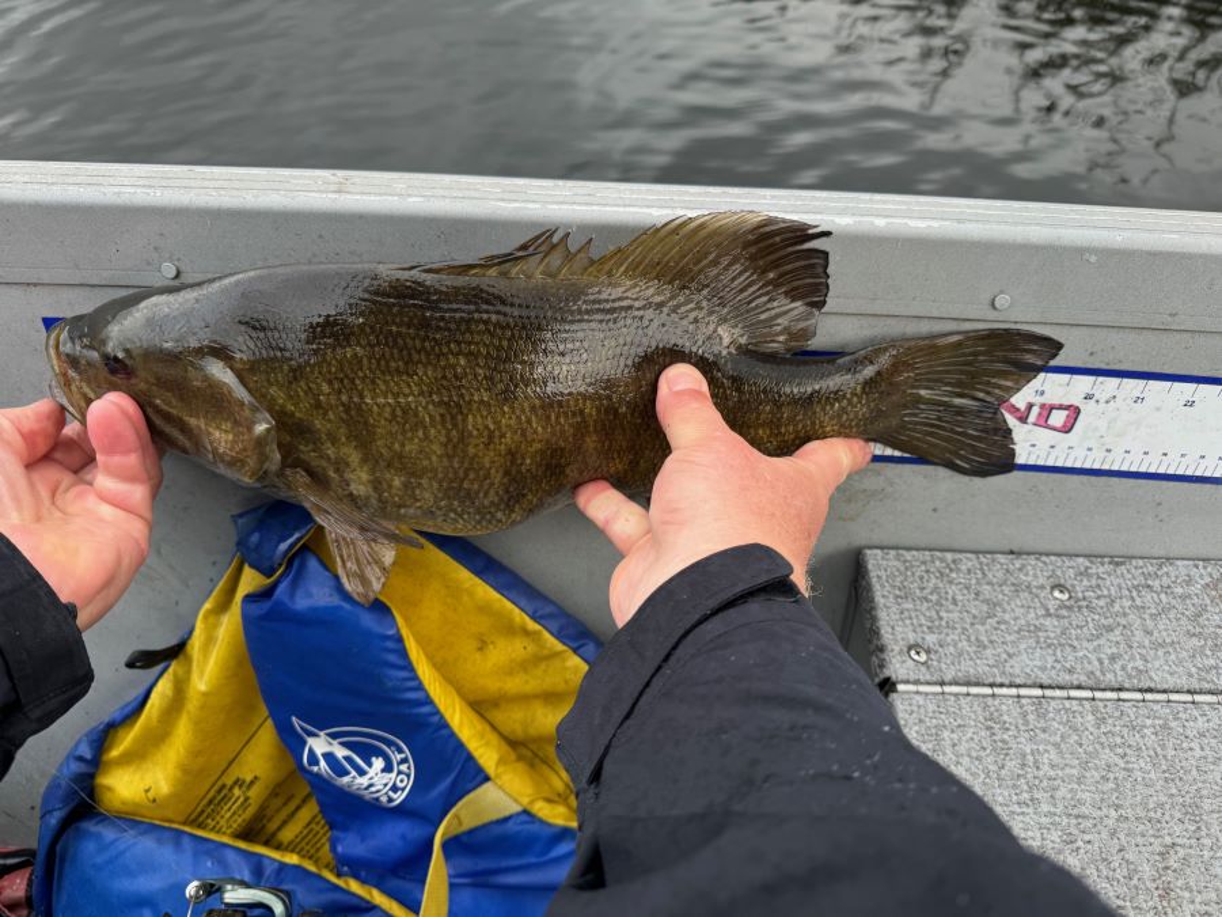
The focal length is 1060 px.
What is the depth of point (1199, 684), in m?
0.586
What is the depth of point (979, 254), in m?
0.542
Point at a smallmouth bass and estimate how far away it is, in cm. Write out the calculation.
Position in the image: (522, 375)
Endpoints: (67, 389), (1058, 348)
Size in pixels = √((1058 − 67)² + (389 − 348)²) = 992 px
Actual size ≈ 47.5 cm
Depth = focal length × actual size ÷ size in pixels = 1060 × 47.5 ÷ 992 = 50.8 cm
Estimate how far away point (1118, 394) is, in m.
0.581
